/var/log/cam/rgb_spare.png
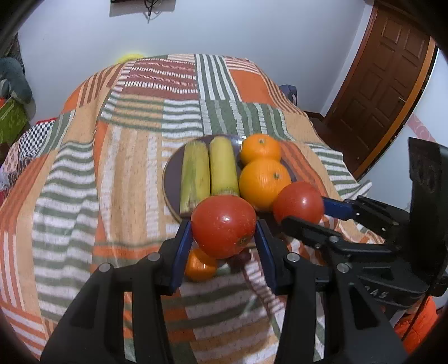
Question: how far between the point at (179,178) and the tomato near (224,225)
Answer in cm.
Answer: 13.6

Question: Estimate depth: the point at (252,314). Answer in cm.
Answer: 13.3

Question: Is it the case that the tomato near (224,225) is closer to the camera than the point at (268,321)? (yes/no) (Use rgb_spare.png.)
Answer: Yes

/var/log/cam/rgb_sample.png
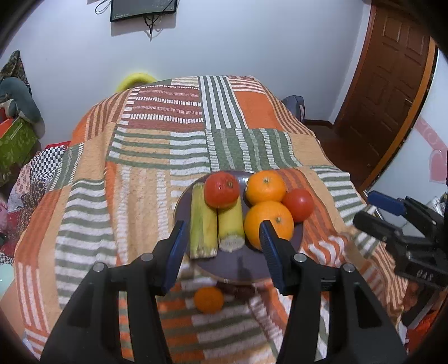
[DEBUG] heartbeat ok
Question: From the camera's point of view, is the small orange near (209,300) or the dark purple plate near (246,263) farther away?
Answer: dark purple plate

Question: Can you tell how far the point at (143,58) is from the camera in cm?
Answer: 80.2

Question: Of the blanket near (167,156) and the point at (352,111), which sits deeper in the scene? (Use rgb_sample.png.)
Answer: point at (352,111)

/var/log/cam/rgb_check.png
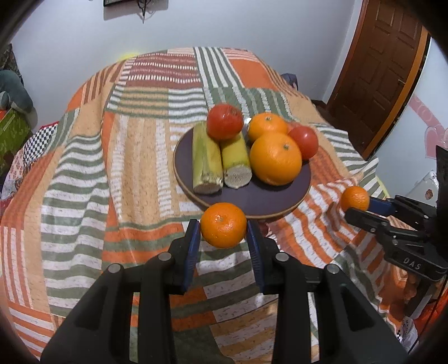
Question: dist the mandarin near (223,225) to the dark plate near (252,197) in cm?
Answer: 9.8

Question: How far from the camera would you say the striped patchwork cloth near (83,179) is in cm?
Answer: 19.3

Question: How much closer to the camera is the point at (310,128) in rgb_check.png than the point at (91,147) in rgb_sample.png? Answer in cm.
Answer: 7.6

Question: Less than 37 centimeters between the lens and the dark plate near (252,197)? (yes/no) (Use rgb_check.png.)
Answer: Yes

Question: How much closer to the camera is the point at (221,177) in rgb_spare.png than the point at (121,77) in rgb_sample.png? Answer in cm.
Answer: 61.8

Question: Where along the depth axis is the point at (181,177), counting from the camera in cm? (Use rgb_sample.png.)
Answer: 29.8

